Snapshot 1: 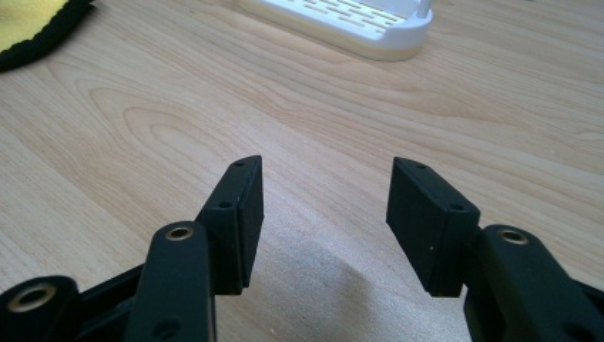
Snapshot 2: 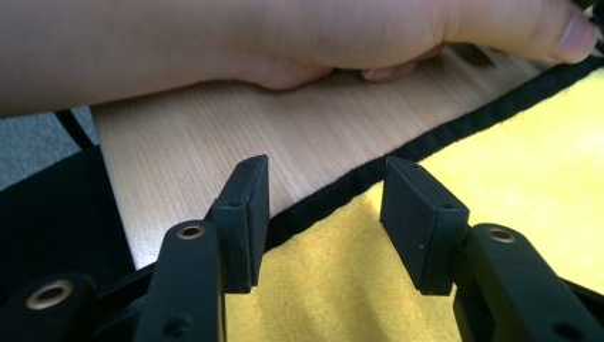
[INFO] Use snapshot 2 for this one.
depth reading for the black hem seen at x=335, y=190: 121 mm
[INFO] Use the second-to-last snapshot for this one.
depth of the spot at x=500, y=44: 251 mm
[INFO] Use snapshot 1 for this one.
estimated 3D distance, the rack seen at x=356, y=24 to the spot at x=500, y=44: 124 mm
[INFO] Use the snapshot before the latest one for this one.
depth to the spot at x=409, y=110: 186 mm
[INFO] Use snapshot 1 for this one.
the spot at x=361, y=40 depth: 214 mm
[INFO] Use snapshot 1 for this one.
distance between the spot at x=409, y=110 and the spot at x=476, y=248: 131 mm
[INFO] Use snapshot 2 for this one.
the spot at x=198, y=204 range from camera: 121 mm
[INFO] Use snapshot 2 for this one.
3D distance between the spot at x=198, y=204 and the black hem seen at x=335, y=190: 54 mm
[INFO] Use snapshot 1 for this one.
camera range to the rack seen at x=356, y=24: 229 mm
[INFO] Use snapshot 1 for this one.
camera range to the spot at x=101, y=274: 112 mm
